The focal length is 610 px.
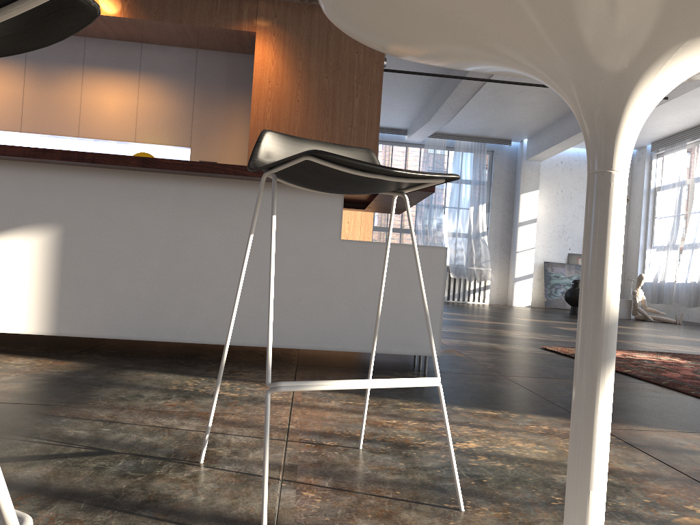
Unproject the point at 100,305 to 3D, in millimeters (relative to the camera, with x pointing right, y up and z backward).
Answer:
(-1303, -139, -2862)

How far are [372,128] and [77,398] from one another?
3.59 m

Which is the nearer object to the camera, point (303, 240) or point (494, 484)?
point (494, 484)

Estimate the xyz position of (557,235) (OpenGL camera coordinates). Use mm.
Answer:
(4493, 995, -14973)

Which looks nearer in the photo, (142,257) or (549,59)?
(549,59)

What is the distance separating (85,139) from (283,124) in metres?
1.90

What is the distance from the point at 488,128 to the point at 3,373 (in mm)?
12397

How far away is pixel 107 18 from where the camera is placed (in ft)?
16.2

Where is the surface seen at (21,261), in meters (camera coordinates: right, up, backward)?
(-1.65, 0.07, -2.82)

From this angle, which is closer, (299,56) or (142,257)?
(142,257)

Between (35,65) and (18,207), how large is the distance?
324cm

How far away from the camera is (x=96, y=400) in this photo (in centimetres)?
207

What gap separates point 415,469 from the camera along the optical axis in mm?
1554

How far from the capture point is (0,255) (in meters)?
2.81

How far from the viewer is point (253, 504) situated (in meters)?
1.26

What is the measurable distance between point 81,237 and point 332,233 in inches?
46.5

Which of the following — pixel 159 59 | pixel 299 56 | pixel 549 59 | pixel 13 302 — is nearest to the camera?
pixel 549 59

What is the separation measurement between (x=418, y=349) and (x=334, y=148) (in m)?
1.65

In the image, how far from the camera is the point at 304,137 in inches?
199

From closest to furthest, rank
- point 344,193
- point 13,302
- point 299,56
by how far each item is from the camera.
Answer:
point 344,193
point 13,302
point 299,56

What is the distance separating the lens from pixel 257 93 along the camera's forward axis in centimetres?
500

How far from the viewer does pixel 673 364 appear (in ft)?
13.7

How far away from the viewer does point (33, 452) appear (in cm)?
148
